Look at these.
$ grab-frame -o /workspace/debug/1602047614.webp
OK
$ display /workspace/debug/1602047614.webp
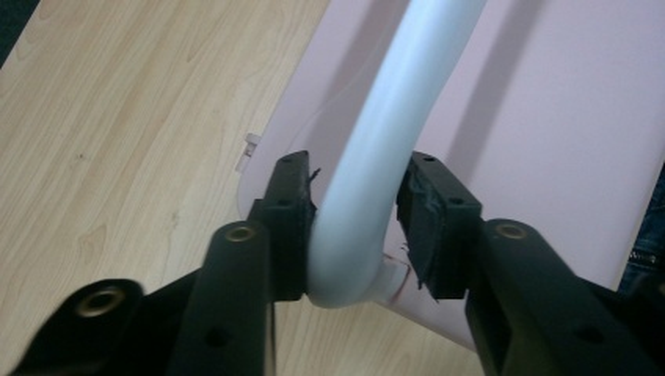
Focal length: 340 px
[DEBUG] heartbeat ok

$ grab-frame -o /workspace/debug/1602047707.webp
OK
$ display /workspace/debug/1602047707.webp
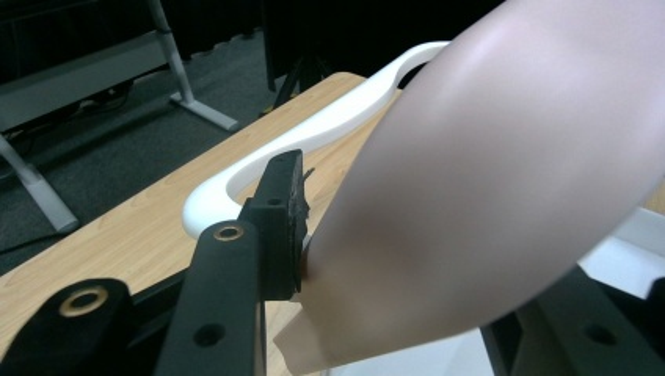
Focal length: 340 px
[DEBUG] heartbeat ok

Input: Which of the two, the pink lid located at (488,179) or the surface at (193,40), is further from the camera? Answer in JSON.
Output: {"value": "surface at (193,40)"}
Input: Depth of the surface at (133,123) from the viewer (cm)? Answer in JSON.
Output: {"value_cm": 176.3}
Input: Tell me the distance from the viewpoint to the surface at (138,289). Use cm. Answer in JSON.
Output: {"value_cm": 33.1}
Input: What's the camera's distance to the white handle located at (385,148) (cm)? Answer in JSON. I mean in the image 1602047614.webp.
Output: {"value_cm": 8.8}
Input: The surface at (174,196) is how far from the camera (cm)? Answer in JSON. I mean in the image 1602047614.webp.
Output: {"value_cm": 30.8}
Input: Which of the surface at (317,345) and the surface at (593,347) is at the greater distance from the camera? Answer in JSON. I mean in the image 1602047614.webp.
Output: {"value": "surface at (317,345)"}
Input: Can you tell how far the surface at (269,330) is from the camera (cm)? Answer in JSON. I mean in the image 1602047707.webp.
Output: {"value_cm": 29.8}
